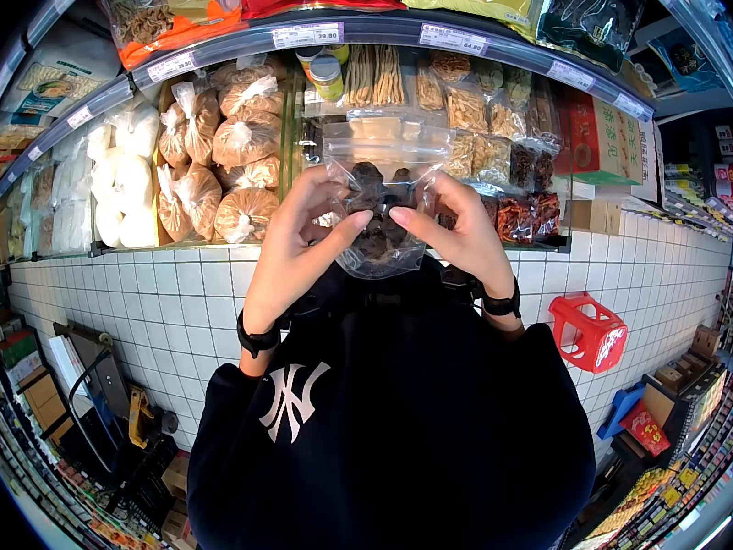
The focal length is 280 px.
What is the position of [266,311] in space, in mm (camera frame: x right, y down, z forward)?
(-88, 32, 235)

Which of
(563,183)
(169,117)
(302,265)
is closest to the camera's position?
(302,265)

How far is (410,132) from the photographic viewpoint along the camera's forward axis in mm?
577

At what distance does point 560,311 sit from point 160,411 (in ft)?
9.695

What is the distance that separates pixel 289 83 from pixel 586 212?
111.8 centimetres

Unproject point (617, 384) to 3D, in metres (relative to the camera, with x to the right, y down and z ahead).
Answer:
(2.473, 1.114, 1.804)

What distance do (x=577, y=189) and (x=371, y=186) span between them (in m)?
0.889

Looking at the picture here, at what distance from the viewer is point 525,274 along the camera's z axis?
1473 mm

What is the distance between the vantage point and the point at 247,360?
333 millimetres

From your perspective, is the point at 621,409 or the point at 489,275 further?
the point at 621,409

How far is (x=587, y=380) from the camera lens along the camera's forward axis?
1720mm

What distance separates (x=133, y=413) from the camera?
1347 mm

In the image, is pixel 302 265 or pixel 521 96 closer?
pixel 302 265

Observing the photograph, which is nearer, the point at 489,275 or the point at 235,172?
the point at 489,275

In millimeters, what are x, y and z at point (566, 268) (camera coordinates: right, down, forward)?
(1286, -35, 1485)

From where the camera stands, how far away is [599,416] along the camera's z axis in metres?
1.912

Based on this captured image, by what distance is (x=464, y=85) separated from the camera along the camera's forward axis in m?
0.544

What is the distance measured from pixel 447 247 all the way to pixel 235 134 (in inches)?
19.41

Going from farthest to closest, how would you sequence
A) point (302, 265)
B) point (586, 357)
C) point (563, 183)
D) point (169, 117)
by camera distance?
point (586, 357) → point (563, 183) → point (169, 117) → point (302, 265)

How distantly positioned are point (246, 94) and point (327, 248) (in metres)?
0.535

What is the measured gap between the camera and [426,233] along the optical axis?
21.9 cm

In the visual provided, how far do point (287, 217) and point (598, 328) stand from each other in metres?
1.652

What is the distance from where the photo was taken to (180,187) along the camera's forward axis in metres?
0.495
